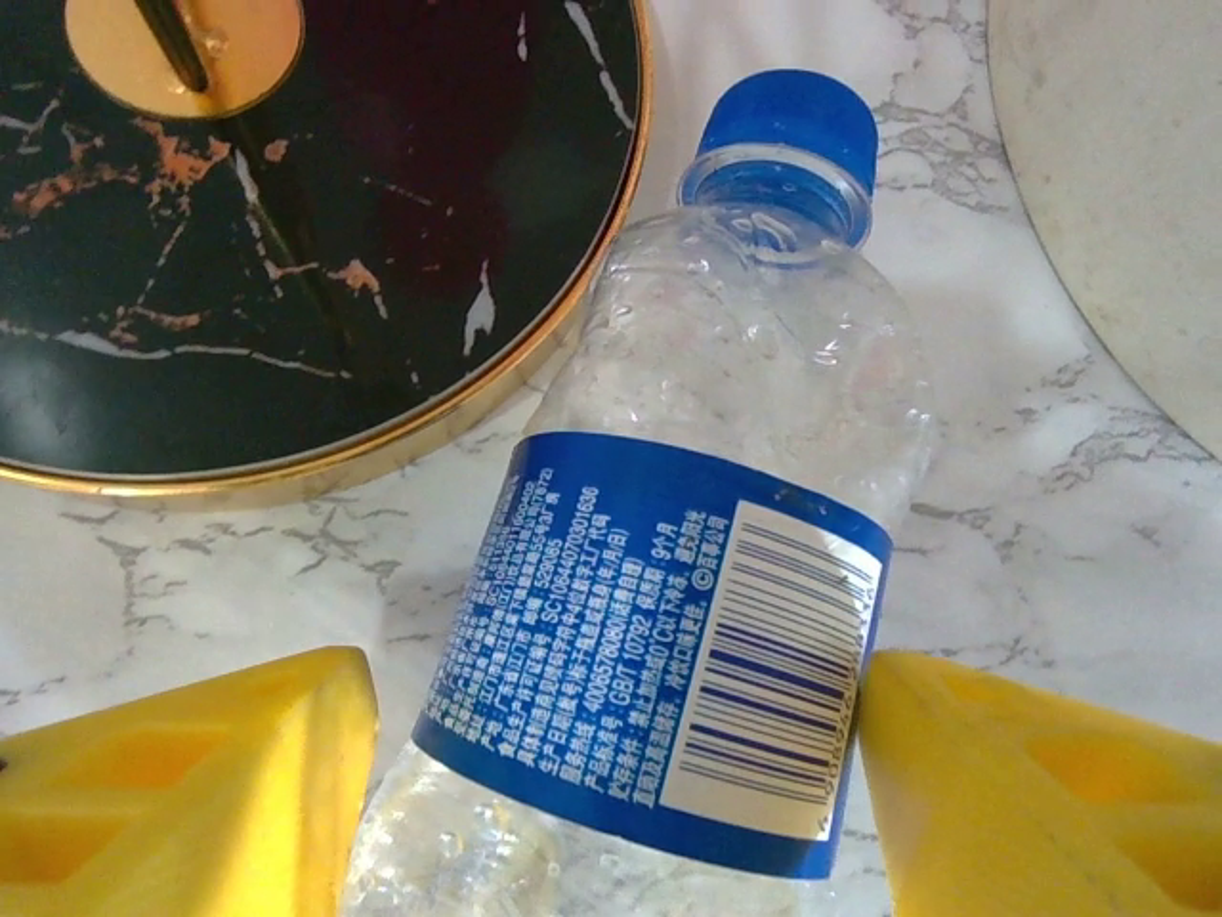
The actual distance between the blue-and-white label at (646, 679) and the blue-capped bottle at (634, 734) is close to 0.6 cm.
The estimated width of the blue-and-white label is 4.7 cm.
